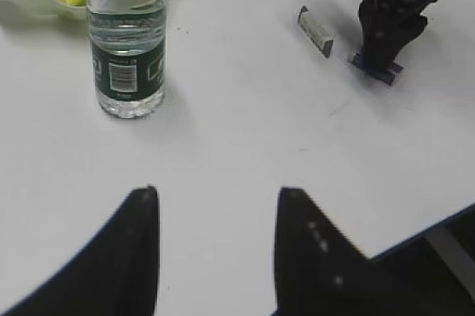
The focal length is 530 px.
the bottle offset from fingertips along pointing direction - 10.4 inches
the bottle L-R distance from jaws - left 2.3 inches
